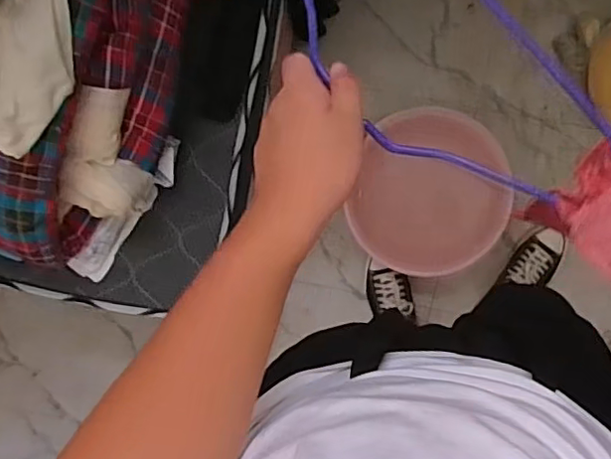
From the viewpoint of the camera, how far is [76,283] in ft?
3.538

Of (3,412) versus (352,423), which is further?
(3,412)

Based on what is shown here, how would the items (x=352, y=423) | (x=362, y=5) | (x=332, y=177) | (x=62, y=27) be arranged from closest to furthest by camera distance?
(x=352, y=423)
(x=332, y=177)
(x=62, y=27)
(x=362, y=5)

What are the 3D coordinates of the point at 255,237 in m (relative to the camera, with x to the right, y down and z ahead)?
(-0.033, 0.006, 0.392)

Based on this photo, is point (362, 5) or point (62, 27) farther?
point (362, 5)

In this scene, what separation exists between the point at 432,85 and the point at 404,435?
1181mm

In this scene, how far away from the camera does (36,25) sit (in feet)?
2.527

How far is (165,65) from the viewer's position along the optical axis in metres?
0.902

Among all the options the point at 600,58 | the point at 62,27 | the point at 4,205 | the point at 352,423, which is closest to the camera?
the point at 352,423

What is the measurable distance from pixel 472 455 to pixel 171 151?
2.602 ft

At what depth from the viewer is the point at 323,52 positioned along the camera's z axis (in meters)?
1.385

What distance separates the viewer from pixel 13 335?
1537 mm

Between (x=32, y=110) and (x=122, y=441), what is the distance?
57.8cm

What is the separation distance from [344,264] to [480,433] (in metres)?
1.089

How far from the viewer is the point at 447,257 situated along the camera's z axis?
1.338 metres

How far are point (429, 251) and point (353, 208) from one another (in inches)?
8.09

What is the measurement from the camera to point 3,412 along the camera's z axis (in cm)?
155.2

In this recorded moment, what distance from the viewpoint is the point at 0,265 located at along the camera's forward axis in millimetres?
1097

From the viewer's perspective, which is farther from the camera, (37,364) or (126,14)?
(37,364)

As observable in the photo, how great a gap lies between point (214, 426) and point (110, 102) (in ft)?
2.109

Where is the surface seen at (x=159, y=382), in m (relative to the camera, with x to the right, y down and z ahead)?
(-0.090, 0.095, 0.365)

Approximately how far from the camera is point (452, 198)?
1.309m

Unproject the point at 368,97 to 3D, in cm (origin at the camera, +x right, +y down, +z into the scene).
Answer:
(15.1, -31.5, 141.0)
